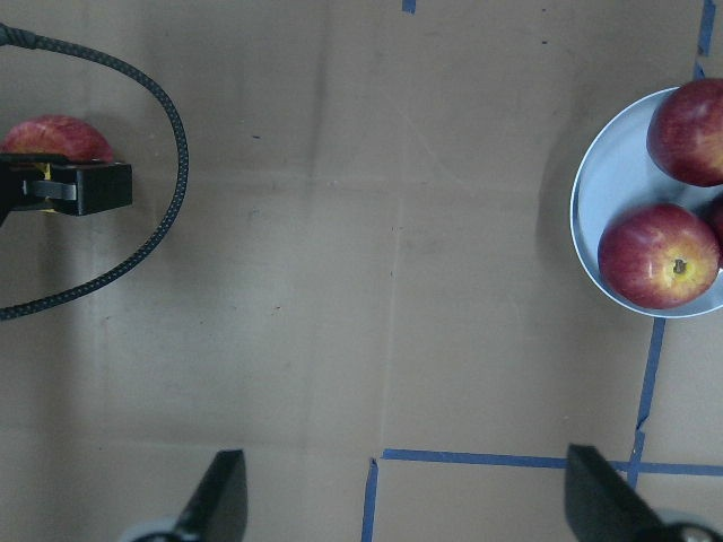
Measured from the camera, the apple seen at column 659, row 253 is 37.0 cm away.
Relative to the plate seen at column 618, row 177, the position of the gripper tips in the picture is lower.
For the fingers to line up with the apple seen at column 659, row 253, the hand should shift 19.5 cm to the right.
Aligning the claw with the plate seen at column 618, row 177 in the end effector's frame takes 19.1 cm to the right and 10.6 cm up.
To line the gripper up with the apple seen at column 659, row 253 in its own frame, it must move 4.9 cm up.
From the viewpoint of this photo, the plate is 42.3 cm away.
